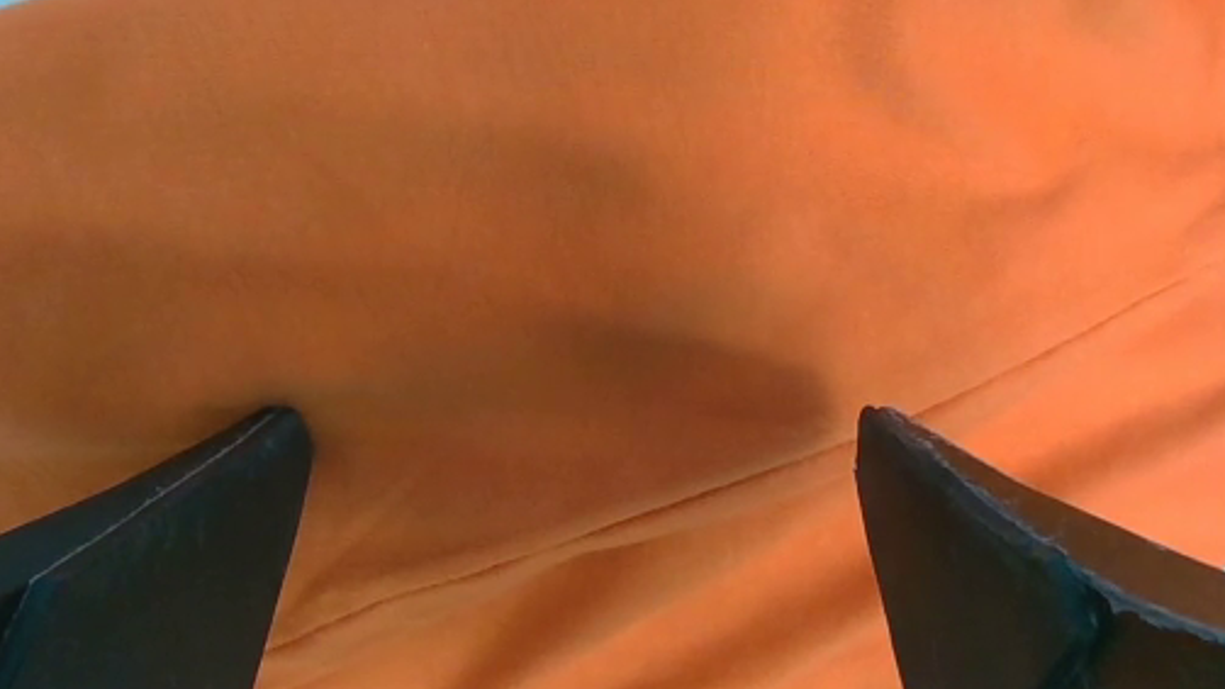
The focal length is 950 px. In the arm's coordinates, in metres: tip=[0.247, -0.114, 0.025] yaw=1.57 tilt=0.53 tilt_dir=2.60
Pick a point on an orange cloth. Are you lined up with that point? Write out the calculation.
Orange cloth: pixel (583, 176)
Where the gripper would land: (559, 393)
Gap right in the picture ≈ 0.004 m
Gap up in the picture ≈ 0.038 m
Picture right, in the arm's axes = (cos(yaw), sin(yaw)) = (cos(1.57), sin(1.57)) = (0.001, 1.000)
Picture up, in the arm's axes = (-sin(yaw), cos(yaw)) = (-1.000, 0.001)
Move = gap right * picture right + gap up * picture up = 0.004 * (0.001, 1.000) + 0.038 * (-1.000, 0.001) = (-0.038, 0.004) m
Goal = tip + move = (0.247, -0.114) + (-0.038, 0.004) = (0.209, -0.110) m
Length of the move = sqrt((-0.038)^2 + 0.004^2) = 0.038 m
Lined up (within 0.02 m)? 0.038 >= 0.02, so no
